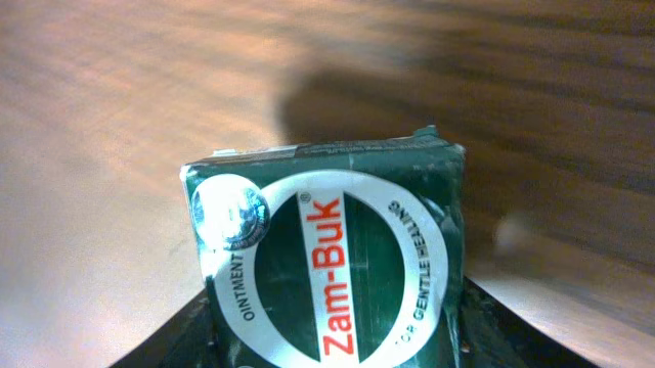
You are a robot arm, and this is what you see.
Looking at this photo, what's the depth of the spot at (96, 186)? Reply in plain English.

15.6 centimeters or so.

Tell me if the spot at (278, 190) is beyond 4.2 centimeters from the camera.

Yep.

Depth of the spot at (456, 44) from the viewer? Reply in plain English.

I'd say 8.3 centimeters.

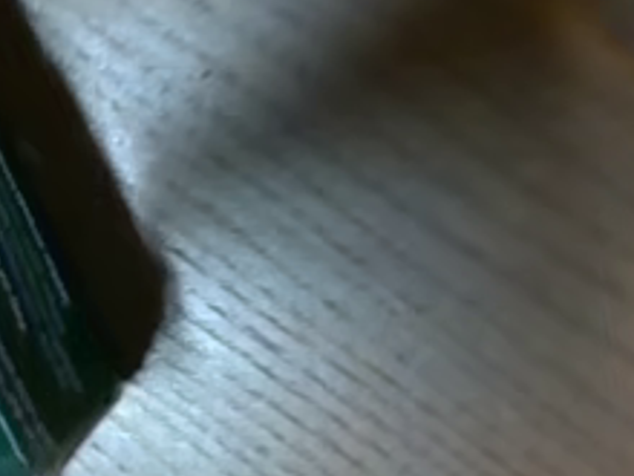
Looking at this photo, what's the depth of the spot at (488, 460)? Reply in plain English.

12.6 centimeters or so.

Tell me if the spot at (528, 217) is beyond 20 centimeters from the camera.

Nope.

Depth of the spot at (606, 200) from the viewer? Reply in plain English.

I'd say 10.9 centimeters.

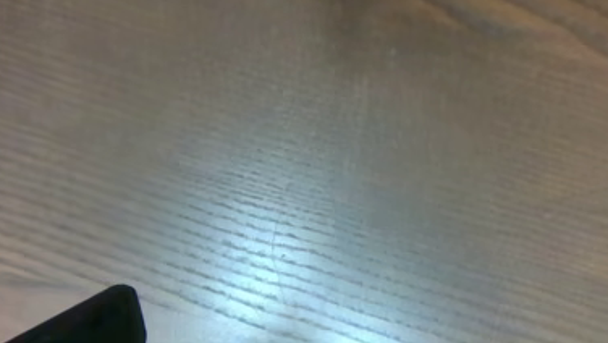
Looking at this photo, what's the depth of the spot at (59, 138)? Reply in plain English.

28.0 centimeters or so.

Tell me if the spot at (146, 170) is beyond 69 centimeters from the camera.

Nope.

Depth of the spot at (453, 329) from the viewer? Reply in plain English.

I'd say 28.0 centimeters.

